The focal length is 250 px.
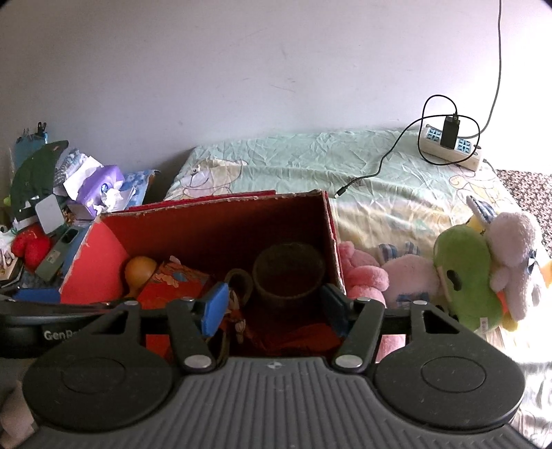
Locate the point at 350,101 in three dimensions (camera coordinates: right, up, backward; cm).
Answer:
(17.9, 29.4, -54.8)

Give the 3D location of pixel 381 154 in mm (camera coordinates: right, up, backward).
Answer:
(232, 153, -512)

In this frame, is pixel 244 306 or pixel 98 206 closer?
pixel 244 306

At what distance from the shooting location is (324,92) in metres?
0.537

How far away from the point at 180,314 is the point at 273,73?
1.880 feet

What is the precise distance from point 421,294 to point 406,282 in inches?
0.91

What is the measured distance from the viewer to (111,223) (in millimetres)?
279

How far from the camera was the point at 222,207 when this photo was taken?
0.265 meters

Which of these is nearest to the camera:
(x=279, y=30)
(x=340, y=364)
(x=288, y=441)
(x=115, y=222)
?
(x=288, y=441)

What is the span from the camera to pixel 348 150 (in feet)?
1.752

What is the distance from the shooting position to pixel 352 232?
0.368 metres

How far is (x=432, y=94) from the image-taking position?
19.57 inches

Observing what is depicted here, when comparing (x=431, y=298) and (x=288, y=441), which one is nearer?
(x=288, y=441)

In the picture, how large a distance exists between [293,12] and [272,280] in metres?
0.530

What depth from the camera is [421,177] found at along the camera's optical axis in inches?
17.38

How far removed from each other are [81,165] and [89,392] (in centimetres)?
67.5

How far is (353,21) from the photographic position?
0.408m
